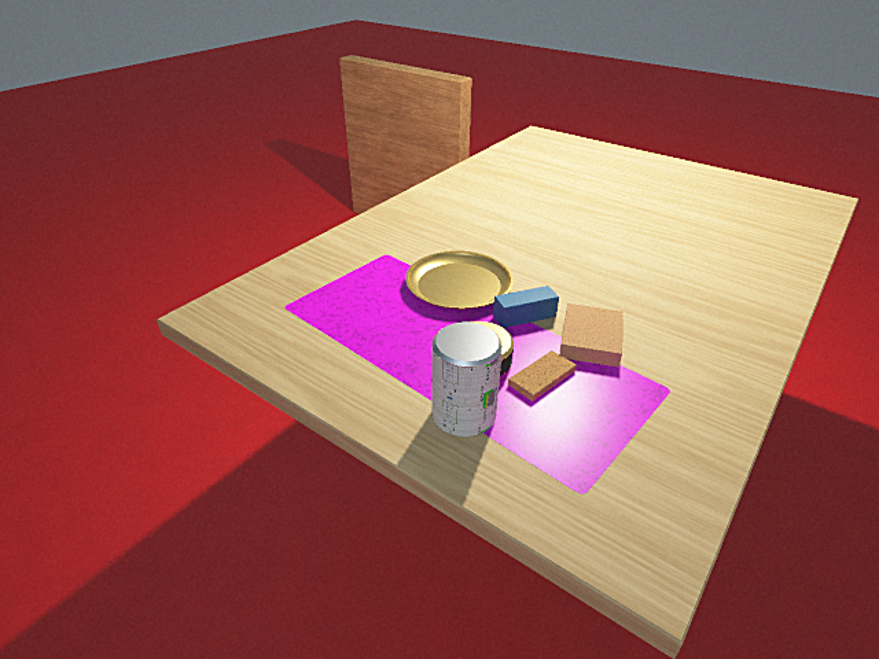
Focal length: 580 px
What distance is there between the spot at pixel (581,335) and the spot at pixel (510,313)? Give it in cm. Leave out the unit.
10.1
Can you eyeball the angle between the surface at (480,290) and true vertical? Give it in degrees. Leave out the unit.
90
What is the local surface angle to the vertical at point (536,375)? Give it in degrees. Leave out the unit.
90
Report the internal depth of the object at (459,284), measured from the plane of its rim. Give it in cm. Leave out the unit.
1.3
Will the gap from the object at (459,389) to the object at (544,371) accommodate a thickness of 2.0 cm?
yes
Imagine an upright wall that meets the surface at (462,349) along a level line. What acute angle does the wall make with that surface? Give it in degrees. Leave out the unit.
90
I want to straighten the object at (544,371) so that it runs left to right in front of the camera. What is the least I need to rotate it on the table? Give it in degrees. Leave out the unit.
42
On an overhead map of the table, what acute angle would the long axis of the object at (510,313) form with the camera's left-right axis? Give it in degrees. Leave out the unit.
19
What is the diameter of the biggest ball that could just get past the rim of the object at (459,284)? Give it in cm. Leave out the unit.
15.6
